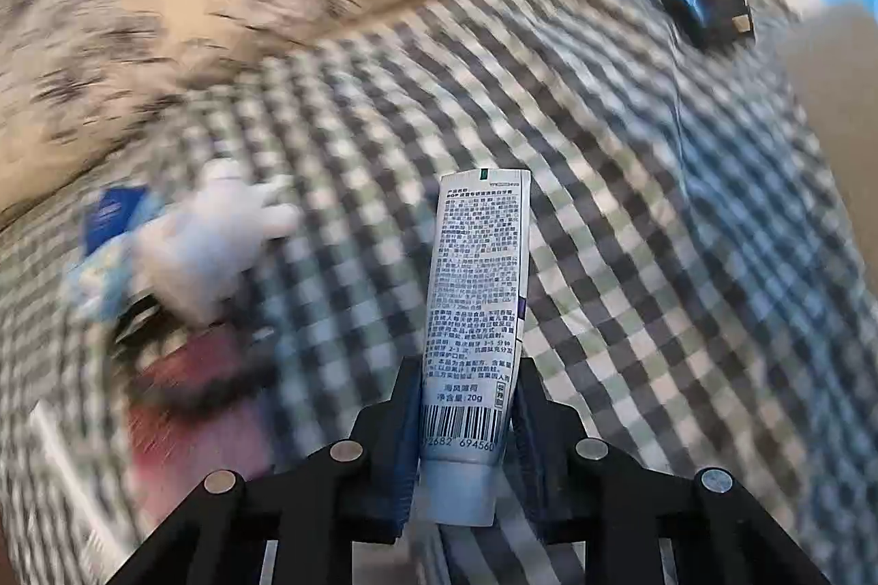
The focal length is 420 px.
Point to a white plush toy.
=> (209, 236)
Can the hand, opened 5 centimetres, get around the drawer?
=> no drawer visible
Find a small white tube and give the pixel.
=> (478, 290)
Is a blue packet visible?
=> yes
